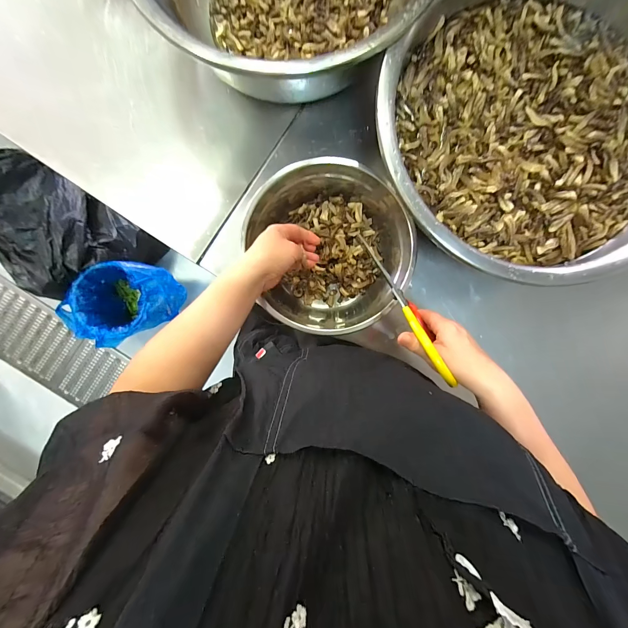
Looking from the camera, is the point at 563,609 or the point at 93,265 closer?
the point at 563,609

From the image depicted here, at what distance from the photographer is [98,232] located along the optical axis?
1.01 m

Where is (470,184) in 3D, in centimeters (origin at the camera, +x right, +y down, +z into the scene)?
(22.1, -18.2, 40.5)

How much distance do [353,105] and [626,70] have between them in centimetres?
38.1

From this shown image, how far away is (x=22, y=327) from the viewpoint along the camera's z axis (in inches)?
48.37

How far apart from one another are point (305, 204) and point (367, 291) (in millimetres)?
180

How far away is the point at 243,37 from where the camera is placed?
47.3 cm

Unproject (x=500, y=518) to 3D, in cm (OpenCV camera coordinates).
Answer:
(11.8, 13.0, 18.2)

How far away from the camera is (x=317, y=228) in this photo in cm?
46.5

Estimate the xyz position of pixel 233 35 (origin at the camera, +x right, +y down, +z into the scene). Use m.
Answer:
(-0.134, -0.462, 0.477)

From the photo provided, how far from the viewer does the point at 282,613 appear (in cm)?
11.9

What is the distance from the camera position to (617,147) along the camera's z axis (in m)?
0.40

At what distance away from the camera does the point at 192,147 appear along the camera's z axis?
0.50 m

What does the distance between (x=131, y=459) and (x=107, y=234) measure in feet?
3.70

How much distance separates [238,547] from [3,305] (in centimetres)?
168.9

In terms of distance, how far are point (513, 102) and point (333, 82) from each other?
266 mm

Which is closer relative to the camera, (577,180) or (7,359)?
(577,180)

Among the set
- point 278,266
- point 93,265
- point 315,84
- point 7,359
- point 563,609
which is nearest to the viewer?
point 563,609

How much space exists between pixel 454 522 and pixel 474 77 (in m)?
0.53

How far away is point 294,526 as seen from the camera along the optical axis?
0.14 m

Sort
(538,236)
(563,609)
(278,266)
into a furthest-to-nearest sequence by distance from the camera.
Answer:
(538,236) → (278,266) → (563,609)

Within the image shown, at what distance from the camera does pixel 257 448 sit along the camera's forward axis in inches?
7.05

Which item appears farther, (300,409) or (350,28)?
(350,28)
